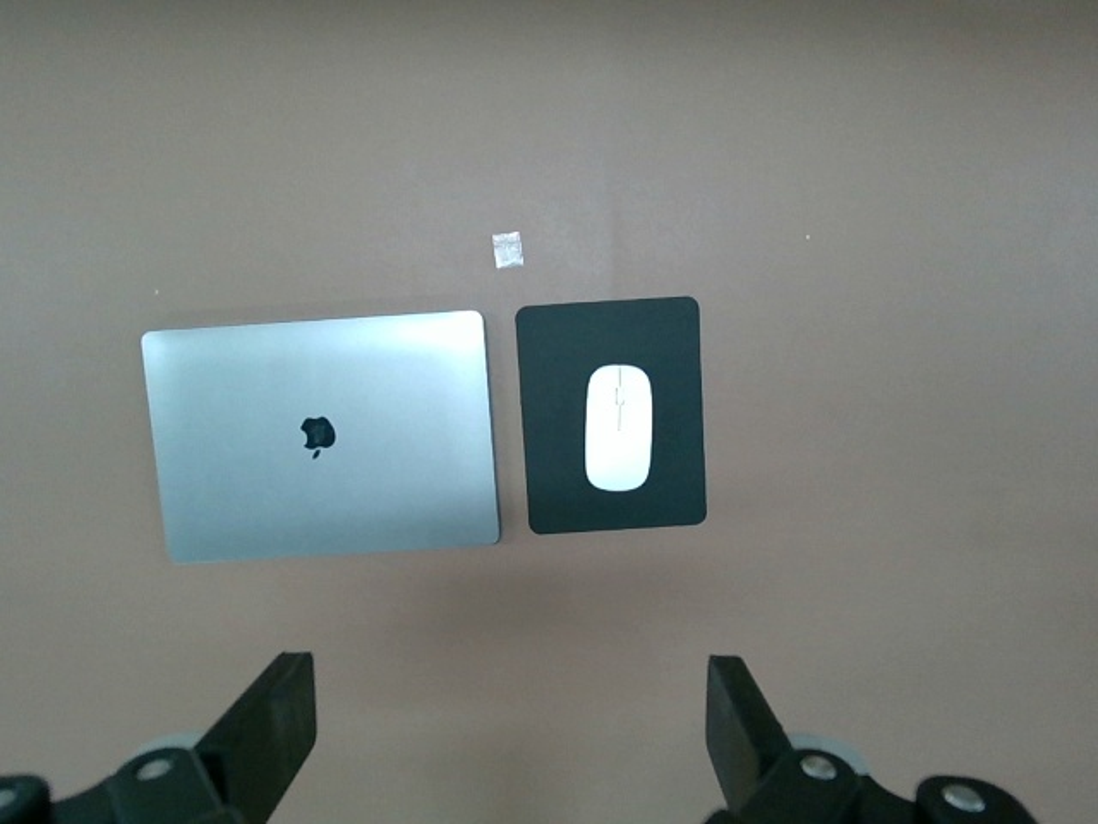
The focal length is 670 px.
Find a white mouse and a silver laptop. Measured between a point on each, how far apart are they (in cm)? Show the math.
White mouse: pixel (620, 390), depth ≈ 59.9 cm
Silver laptop: pixel (311, 436), depth ≈ 59.4 cm
Offset in the image plane ≈ 28.0 cm
Depth offset = 59.9 - 59.4 = 0.5 cm
Straight-line distance = sqrt(offset in the image plane^2 + depth offset^2) = sqrt(28.0^2 + 0.5^2) = 28.0 cm
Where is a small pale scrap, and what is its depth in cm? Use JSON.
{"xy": [508, 244], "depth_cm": 58.5}
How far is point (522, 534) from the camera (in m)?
0.61
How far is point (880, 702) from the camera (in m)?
0.63
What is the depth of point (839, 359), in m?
0.60
